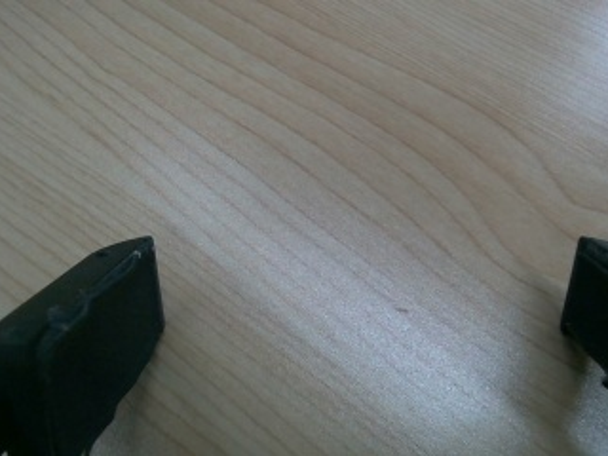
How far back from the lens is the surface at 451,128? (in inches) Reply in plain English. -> In camera coordinates, the surface at 451,128 has a depth of 4.8 inches.
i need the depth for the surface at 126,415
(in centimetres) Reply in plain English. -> The distance between the lens and the surface at 126,415 is 9.2 centimetres.
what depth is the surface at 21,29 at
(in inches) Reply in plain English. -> Seen from the camera, the surface at 21,29 lies at a depth of 5.9 inches.
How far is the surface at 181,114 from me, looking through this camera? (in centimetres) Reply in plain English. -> The camera is separated from the surface at 181,114 by 12.9 centimetres.
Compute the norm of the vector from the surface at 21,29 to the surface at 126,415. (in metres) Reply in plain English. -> distance from the surface at 21,29 to the surface at 126,415 is roughly 0.138 metres
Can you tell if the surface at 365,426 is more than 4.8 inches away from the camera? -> no
